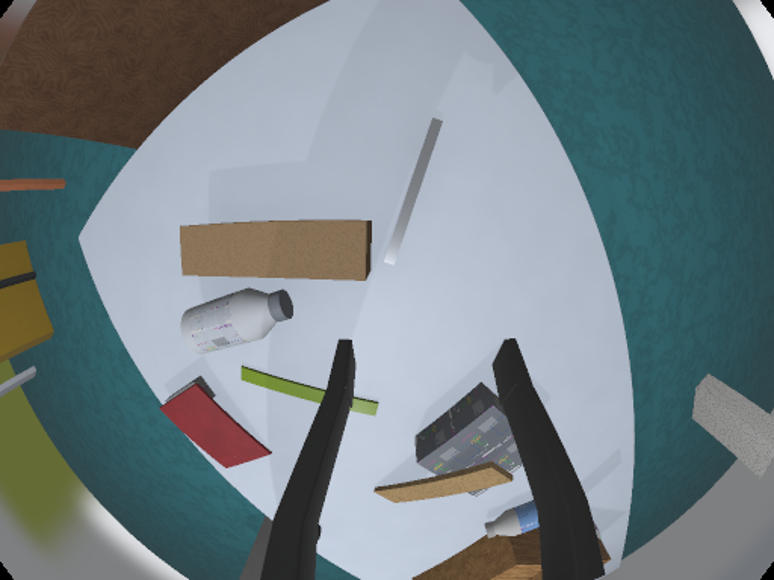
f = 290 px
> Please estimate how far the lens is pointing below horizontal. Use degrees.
77 degrees
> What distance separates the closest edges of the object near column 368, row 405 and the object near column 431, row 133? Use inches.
6 in
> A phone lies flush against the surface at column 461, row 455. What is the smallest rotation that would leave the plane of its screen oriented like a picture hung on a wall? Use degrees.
90 degrees
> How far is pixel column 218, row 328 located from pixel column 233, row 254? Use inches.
3 in
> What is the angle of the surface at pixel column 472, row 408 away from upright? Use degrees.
0 degrees
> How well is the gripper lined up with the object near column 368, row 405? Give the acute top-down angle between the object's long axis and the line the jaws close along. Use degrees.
12 degrees
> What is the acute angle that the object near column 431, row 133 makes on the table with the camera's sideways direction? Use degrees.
72 degrees
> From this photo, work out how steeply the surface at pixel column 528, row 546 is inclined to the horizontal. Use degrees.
90 degrees
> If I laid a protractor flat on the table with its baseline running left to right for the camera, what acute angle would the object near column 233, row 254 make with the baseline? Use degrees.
2 degrees
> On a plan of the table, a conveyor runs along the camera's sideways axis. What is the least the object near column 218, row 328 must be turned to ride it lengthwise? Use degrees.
16 degrees
